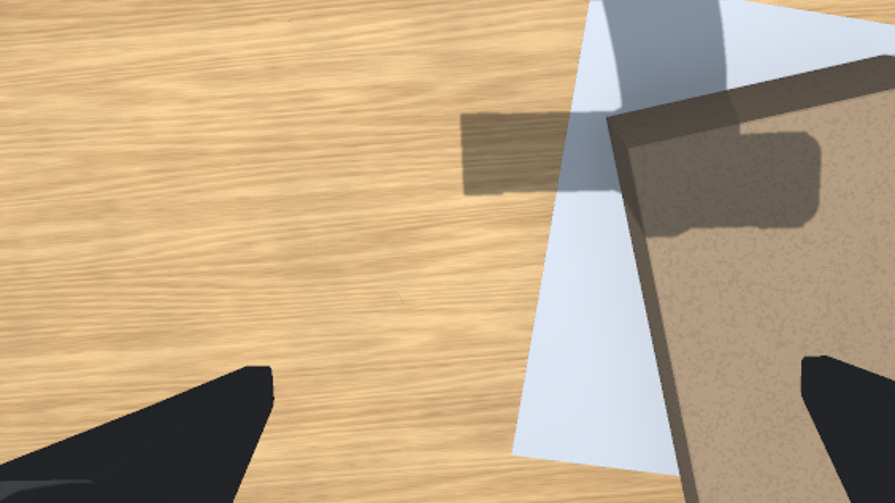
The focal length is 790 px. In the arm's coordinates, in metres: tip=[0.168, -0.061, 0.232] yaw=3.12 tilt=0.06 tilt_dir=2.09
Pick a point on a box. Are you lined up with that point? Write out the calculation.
Box: at (805, 265)
Spot straight below the gripper: (518, 135)
Offset right in the picture ≈ 0.121 m
Offset up in the picture ≈ -0.045 m
Picture right, in the arm's axes = (cos(yaw), sin(yaw)) = (cos(3.12), sin(3.12)) = (-1.000, 0.022)
Picture up, in the arm's axes = (-sin(yaw), cos(yaw)) = (-0.022, -1.000)
Move = offset right × picture right + offset up × picture up = 0.121 × (-1.000, 0.022) + (-0.045) × (-0.022, -1.000) = (-0.120, 0.048) m
Goal = tip + move = (0.168, -0.061) + (-0.120, 0.048) = (0.048, -0.013) m
Distance to move = √((-0.120)² + 0.048²) = 0.129 m
Lined up (within 0.02 m)? 0.129 ≥ 0.02, so no
